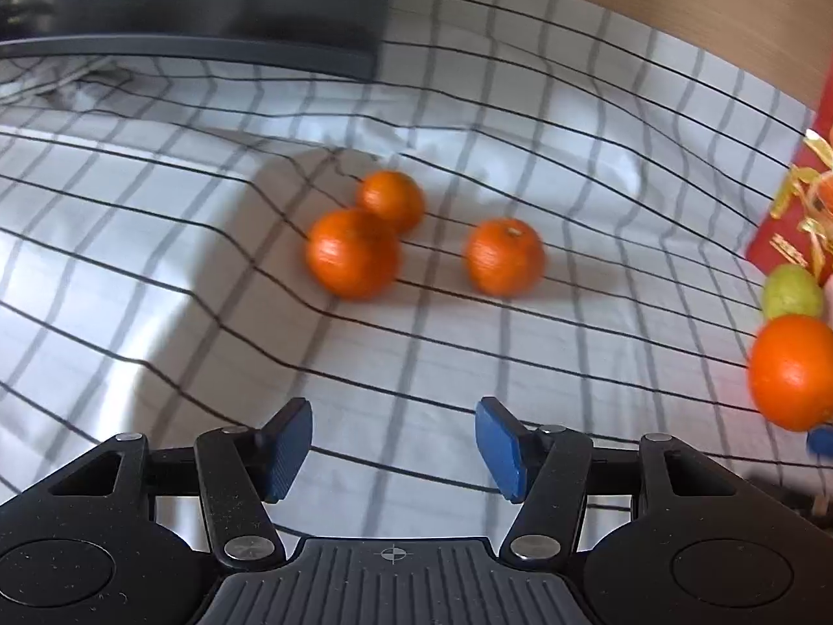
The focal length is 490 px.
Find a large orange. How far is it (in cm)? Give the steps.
Position in the image: (352, 249)
Opposite edges: (326, 215), (382, 290)
Size in pixels = sqrt((382 - 326)^2 + (290 - 215)^2) = 94 px
Physical size: about 4.7 cm
Depth = focal length * physical size / size in pixels = 490 * 4.7 / 94 = 24.5 cm
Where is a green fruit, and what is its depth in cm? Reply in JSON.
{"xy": [791, 290], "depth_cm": 26.8}
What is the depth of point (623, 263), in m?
0.330
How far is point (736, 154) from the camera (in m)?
0.364
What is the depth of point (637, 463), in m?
0.085
